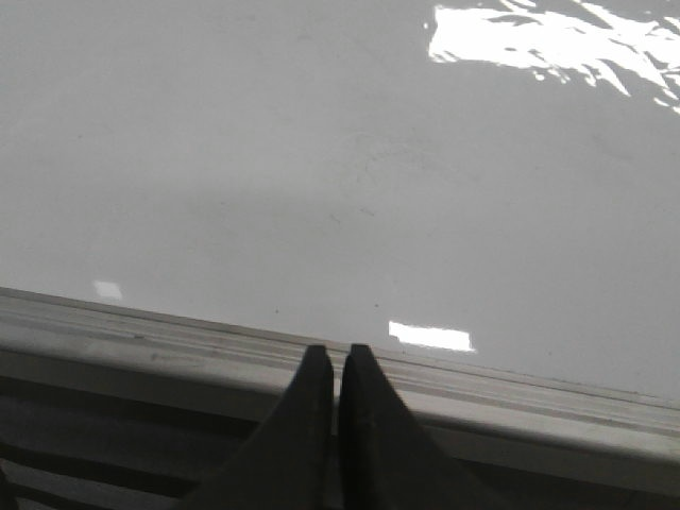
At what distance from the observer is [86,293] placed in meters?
0.187

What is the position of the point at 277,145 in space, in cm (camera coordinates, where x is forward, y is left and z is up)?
(19.4, 2.3, 3.3)

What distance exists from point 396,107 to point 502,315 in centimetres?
8.4

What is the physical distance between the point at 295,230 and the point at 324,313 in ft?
0.107

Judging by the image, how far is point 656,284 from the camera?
186 mm

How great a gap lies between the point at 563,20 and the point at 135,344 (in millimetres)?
190

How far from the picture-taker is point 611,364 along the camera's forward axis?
181 mm

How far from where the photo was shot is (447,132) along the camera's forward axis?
0.193m

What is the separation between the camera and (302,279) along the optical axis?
19.0 cm

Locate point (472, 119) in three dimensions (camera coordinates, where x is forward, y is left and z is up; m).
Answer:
(0.193, -0.048, 0.042)

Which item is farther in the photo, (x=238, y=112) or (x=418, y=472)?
(x=238, y=112)

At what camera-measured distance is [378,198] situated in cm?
19.2

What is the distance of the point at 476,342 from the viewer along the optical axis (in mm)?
184

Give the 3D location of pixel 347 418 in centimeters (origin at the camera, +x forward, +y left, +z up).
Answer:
(9.5, -0.1, -3.3)

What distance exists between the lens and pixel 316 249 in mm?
192

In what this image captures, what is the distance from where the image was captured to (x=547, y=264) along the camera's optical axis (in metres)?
0.189

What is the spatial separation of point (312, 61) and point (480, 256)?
95 mm

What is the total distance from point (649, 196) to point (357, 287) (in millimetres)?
109

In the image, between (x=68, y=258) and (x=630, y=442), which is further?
(x=68, y=258)

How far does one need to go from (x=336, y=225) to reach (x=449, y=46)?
0.079 meters

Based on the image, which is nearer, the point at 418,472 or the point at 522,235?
the point at 418,472

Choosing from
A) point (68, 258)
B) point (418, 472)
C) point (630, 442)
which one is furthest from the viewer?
point (68, 258)

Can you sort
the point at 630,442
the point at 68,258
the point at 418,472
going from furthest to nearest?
the point at 68,258
the point at 630,442
the point at 418,472
